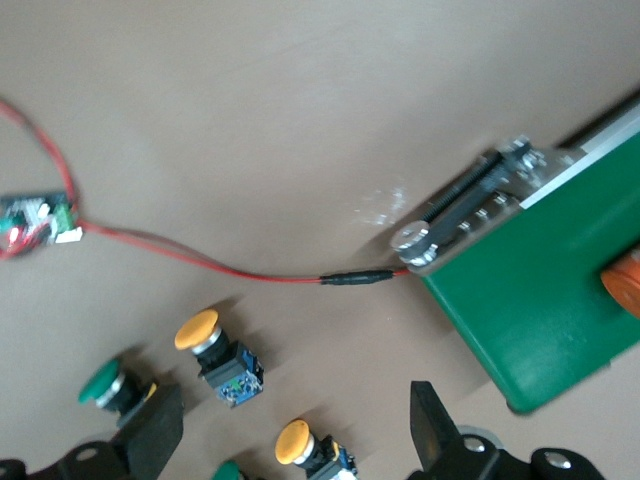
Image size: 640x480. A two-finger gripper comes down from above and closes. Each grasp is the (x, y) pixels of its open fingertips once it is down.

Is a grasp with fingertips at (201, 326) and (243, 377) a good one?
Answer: No

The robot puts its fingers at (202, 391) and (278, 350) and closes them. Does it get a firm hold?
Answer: Yes

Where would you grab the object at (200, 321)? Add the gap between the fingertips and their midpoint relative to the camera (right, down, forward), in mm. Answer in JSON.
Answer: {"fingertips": [[193, 370], [252, 335]], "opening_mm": 60, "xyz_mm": [-85, 92, 328]}

